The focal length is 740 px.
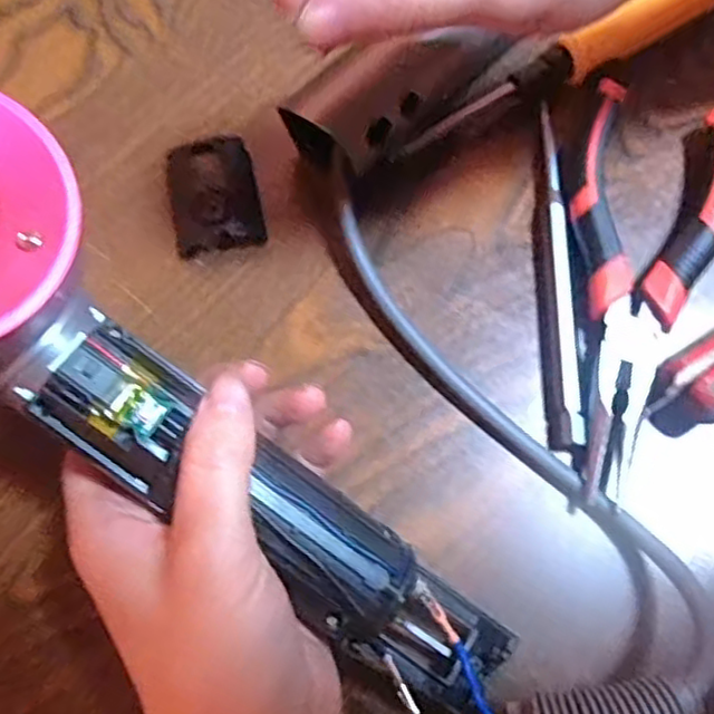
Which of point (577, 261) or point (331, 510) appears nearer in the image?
point (331, 510)

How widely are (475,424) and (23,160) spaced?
0.540 ft

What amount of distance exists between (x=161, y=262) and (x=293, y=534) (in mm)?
130

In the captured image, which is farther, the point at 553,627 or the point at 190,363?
the point at 190,363

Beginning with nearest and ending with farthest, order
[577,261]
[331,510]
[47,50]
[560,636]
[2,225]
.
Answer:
1. [2,225]
2. [331,510]
3. [560,636]
4. [577,261]
5. [47,50]

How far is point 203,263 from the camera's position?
28.2 cm

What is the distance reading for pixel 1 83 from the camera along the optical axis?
0.302 metres

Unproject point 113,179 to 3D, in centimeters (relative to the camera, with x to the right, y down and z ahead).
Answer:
(-9.5, -6.9, 29.0)

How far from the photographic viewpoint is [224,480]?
0.184 metres

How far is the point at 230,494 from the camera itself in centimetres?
18.5

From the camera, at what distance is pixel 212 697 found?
0.181 metres

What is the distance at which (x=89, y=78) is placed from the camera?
30.5 cm

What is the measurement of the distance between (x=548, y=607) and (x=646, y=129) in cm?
18.9

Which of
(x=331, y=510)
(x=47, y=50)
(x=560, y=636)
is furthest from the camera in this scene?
(x=47, y=50)

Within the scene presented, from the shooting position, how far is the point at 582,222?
27.2 centimetres

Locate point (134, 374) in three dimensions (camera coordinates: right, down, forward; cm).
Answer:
(-6.1, 0.5, 20.5)

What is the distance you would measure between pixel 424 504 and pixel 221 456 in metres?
0.093

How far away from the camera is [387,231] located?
0.285 metres

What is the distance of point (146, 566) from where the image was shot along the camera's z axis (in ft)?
0.637

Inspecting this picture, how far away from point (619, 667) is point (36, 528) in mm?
197

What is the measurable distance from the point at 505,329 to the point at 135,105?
17.4cm

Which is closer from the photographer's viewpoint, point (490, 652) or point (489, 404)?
point (490, 652)

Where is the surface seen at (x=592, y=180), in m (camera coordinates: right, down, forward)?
(0.086, -0.065, 0.272)
